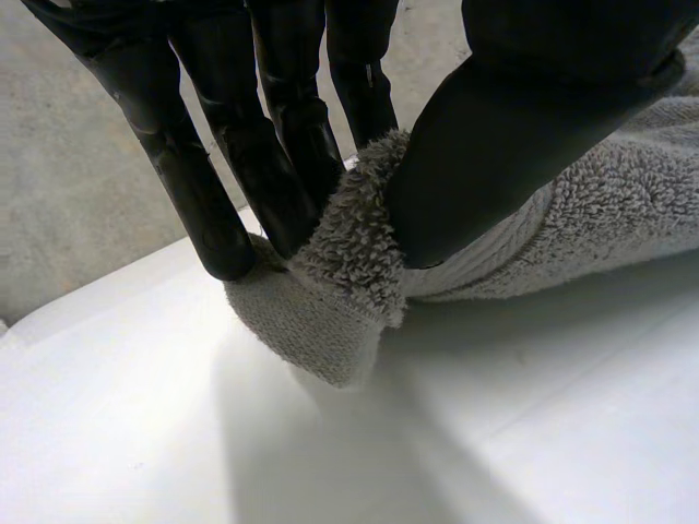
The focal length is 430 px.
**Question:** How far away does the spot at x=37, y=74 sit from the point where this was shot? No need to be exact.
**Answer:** 508 mm

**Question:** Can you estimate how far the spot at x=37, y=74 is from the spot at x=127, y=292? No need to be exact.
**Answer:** 283 mm

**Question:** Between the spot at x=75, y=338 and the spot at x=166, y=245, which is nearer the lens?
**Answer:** The spot at x=75, y=338

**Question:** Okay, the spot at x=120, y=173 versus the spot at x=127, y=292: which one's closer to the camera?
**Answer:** The spot at x=127, y=292

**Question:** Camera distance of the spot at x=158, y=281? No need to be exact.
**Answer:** 488 mm

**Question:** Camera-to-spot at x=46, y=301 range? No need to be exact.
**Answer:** 588 mm

